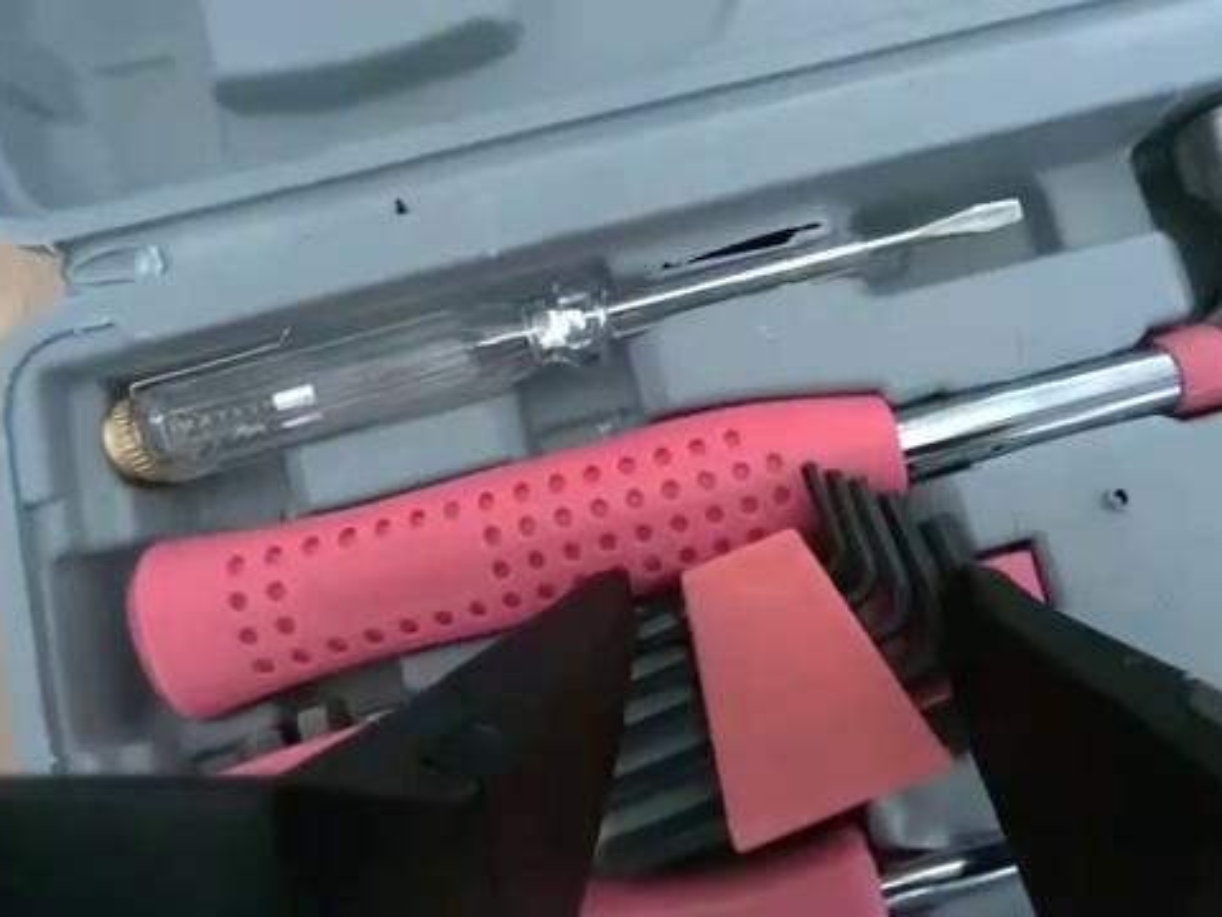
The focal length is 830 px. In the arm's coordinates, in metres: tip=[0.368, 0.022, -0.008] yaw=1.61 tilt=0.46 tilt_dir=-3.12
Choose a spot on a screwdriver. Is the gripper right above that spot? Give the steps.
Screwdriver: at (551, 322)
Going straight down, the gripper lands at: (787, 603)
Error right in the image ≈ -0.032 m
Error up in the image ≈ 0.036 m
Image right, in the arm's axes = (cos(yaw), sin(yaw)) = (cos(1.61), sin(1.61)) = (-0.039, 0.999)
Image up, in the arm's axes = (-sin(yaw), cos(yaw)) = (-0.999, -0.039)
Move = error right × image right + error up × image up = -0.032 × (-0.039, 0.999) + 0.036 × (-0.999, -0.039) = (-0.035, -0.033) m
Target = tip + move = (0.368, 0.022) + (-0.035, -0.033) = (0.333, -0.011) m
Length of the move = √((-0.035)² + (-0.033)²) = 0.048 m
Lined up (within 0.02 m)? 0.048 ≥ 0.02, so no
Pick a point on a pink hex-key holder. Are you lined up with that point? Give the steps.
Pink hex-key holder: at (798, 668)
Going straight down, the gripper lands at: (787, 603)
Error right in the image ≈ 0.000 m
Error up in the image ≈ -0.007 m
Image right, in the arm's axes = (cos(yaw), sin(yaw)) = (cos(1.61), sin(1.61)) = (-0.039, 0.999)
Image up, in the arm's axes = (-sin(yaw), cos(yaw)) = (-0.999, -0.039)
Move = error right × image right + error up × image up = 0.000 × (-0.039, 0.999) + (-0.007) × (-0.999, -0.039) = (0.007, 0.000) m
Target = tip + move = (0.368, 0.022) + (0.007, 0.000) = (0.375, 0.022) m
Length of the move = √(0.007² + 0.000²) = 0.007 m
Lined up (within 0.02 m)? 0.007 < 0.02, so yes
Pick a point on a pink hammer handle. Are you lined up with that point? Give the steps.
Pink hammer handle: at (502, 551)
Going straight down, the gripper lands at: (787, 603)
Error right in the image ≈ -0.036 m
Error up in the image ≈ 0.006 m
Image right, in the arm's axes = (cos(yaw), sin(yaw)) = (cos(1.61), sin(1.61)) = (-0.039, 0.999)
Image up, in the arm's axes = (-sin(yaw), cos(yaw)) = (-0.999, -0.039)
Move = error right × image right + error up × image up = -0.036 × (-0.039, 0.999) + 0.006 × (-0.999, -0.039) = (-0.005, -0.036) m
Target = tip + move = (0.368, 0.022) + (-0.005, -0.036) = (0.363, -0.014) m
Length of the move = √((-0.005)² + (-0.036)²) = 0.036 m
Lined up (within 0.02 m)? 0.036 ≥ 0.02, so no
